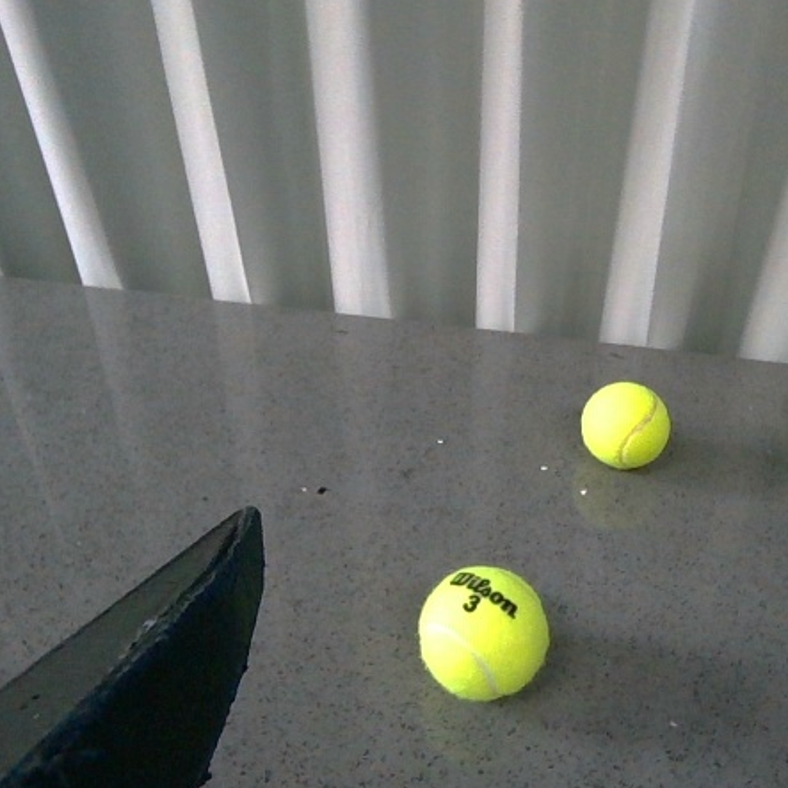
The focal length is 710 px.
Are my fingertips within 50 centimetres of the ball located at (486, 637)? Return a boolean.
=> true
